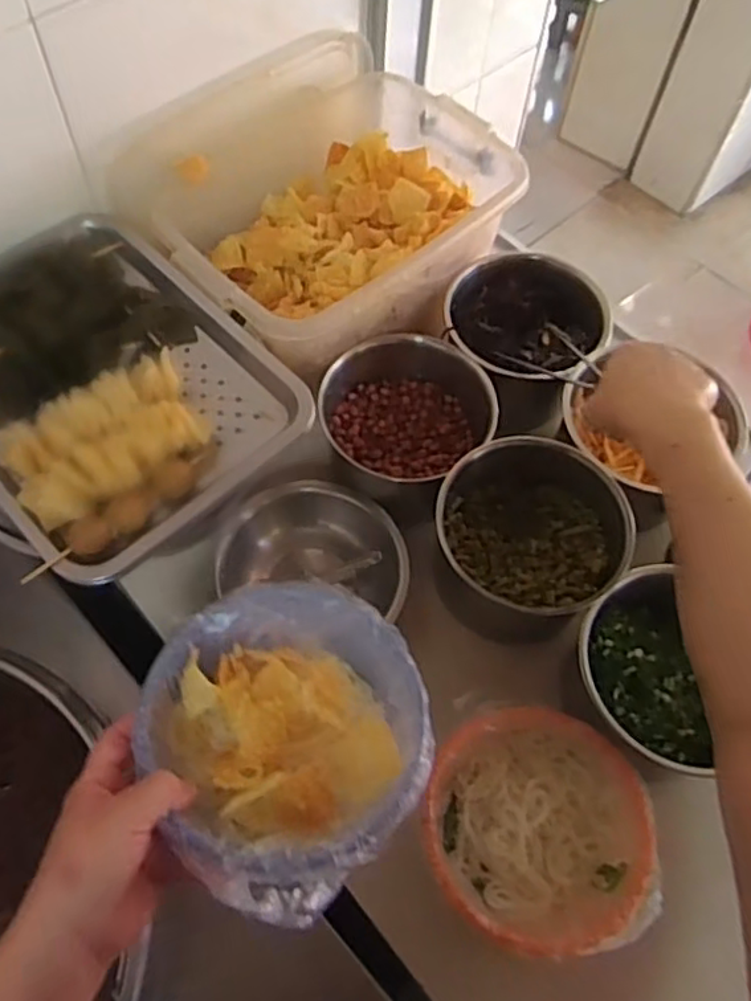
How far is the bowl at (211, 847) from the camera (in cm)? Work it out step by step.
Edge pixels: (285, 583), (285, 929)
Actual span ≈ 22.7 cm
Span in the image = 929 - 583 = 346 px
Focal length ≈ 760 px
Depth = focal length × actual span / span in the image = 760 × 22.7 / 346 = 49.9 cm
